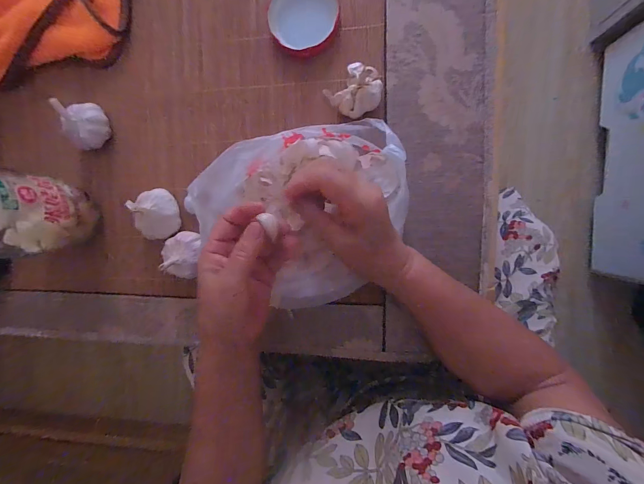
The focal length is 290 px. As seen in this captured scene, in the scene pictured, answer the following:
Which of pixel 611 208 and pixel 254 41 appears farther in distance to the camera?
pixel 611 208

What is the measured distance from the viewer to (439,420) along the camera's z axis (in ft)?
0.933

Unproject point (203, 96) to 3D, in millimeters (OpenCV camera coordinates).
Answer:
(-150, -183, 366)

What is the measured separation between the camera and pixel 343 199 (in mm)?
231

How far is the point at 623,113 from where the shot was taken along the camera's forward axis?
0.637m

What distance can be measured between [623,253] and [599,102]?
36.7 cm

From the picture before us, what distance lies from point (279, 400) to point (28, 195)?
405 millimetres

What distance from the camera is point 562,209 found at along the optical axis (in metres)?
0.762

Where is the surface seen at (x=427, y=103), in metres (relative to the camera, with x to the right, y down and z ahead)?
(0.118, -0.155, 0.326)

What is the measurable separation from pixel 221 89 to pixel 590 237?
912mm

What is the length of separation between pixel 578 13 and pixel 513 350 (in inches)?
34.30

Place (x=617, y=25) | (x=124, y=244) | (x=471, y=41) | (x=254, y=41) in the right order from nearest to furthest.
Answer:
(x=471, y=41), (x=254, y=41), (x=124, y=244), (x=617, y=25)

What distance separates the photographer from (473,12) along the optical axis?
12.23 inches

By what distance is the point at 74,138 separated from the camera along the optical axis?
1.209ft

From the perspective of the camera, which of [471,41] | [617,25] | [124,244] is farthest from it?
[617,25]

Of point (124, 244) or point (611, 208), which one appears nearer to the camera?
point (124, 244)

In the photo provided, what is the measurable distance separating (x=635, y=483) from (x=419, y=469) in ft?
0.461

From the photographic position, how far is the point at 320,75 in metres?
0.342

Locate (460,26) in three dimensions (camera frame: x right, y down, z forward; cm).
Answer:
(15.0, -23.4, 31.5)

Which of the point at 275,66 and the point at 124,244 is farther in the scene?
the point at 124,244

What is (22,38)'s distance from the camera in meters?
0.371

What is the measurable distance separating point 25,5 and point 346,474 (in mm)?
662

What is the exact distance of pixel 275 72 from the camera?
351 mm
